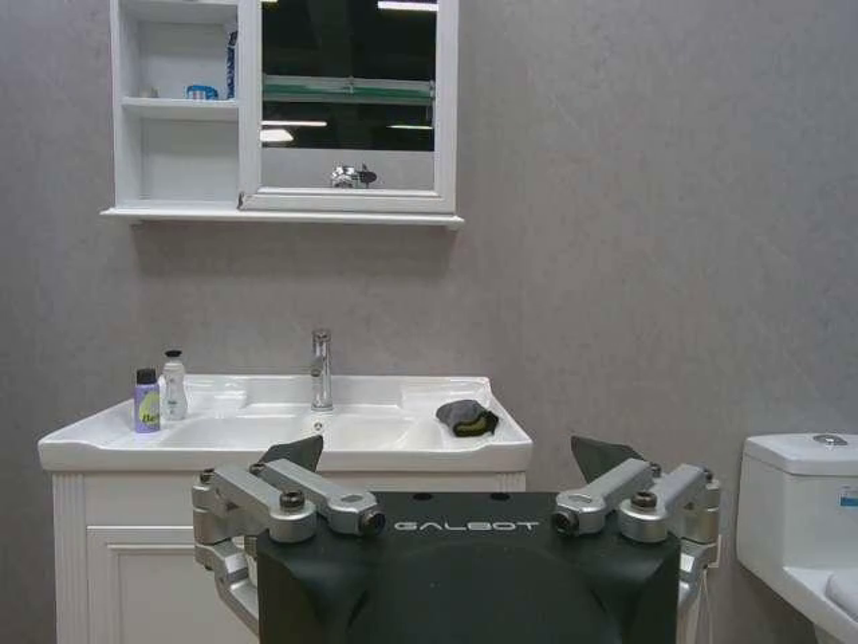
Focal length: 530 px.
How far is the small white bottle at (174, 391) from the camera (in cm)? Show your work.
True size ≈ 13.5 cm
Opposite edges: (174, 350), (174, 420)
Size in pixels = 420 - 350 = 70 px
Depth = focal length * true size / size in pixels = 530 * 13.5 / 70 = 102.2 cm
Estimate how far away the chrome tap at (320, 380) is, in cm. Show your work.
True size ≈ 17.6 cm
Opposite edges: (319, 329), (322, 411)
Size in pixels = sqrt((322 - 319)^2 + (411 - 329)^2) = 82 px
Depth = focal length * true size / size in pixels = 530 * 17.6 / 82 = 113.8 cm
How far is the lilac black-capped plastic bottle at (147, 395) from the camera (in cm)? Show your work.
True size ≈ 11.5 cm
Opposite edges: (147, 368), (147, 432)
Size in pixels = 432 - 368 = 64 px
Depth = focal length * true size / size in pixels = 530 * 11.5 / 64 = 95.2 cm
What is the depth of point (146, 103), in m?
1.03
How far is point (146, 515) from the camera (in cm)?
77.1
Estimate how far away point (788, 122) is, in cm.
114.4
